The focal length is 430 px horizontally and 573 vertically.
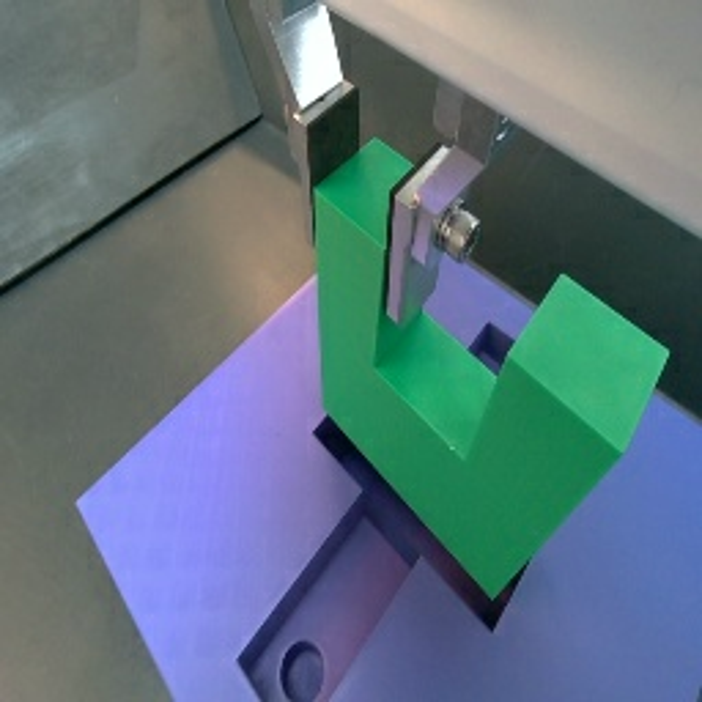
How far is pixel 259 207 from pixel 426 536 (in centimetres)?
27.4

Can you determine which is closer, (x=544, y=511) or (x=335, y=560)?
(x=544, y=511)

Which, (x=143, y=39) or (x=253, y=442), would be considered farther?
(x=143, y=39)

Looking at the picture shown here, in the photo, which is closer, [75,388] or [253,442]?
[253,442]

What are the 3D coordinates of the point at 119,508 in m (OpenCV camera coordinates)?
(-0.105, 0.056, 0.200)

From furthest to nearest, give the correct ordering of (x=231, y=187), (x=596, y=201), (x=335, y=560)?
(x=231, y=187)
(x=596, y=201)
(x=335, y=560)

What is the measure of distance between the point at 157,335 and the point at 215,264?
6.8 cm

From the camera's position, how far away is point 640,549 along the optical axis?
0.596ft

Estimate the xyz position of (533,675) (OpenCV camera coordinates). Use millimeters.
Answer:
(72, 93, 161)

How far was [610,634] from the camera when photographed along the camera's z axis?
166 mm

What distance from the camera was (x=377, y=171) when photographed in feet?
0.47

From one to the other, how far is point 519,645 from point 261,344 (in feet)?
0.55

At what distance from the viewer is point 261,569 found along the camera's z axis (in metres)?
0.18

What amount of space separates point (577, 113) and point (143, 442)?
0.21 metres

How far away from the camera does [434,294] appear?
0.26 metres

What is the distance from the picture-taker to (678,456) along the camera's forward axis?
7.95 inches

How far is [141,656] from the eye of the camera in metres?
0.22

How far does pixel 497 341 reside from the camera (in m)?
0.25

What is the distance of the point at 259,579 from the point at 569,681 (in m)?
0.12

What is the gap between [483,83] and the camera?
2.90 inches

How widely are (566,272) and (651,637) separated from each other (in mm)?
192

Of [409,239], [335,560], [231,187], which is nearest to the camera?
[409,239]

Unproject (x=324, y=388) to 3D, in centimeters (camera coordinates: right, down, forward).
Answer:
(-0.8, 1.3, 19.8)
